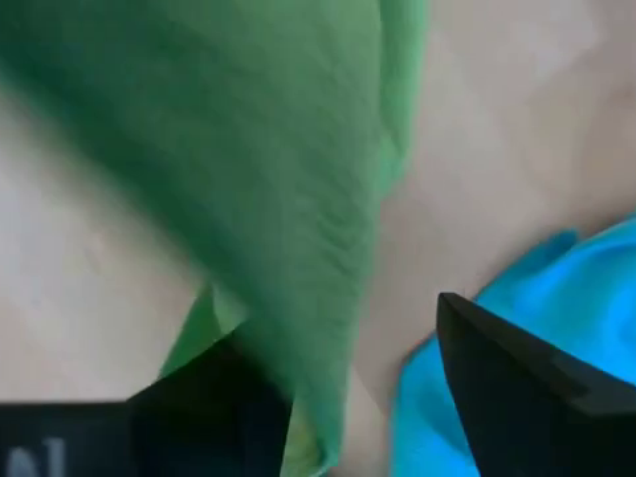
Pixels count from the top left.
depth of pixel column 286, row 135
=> 0.153 m, roughly.
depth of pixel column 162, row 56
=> 0.151 m, roughly.
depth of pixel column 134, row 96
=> 0.153 m, roughly.
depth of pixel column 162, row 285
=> 0.168 m, roughly.
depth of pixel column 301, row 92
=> 0.151 m, roughly.
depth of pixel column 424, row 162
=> 0.156 m, roughly.
